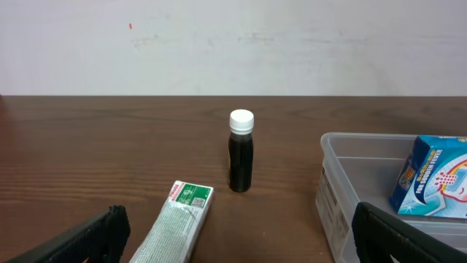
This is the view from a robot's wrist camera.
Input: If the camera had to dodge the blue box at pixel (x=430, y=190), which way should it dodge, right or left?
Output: left
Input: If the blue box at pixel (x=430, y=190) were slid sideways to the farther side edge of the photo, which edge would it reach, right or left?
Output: left
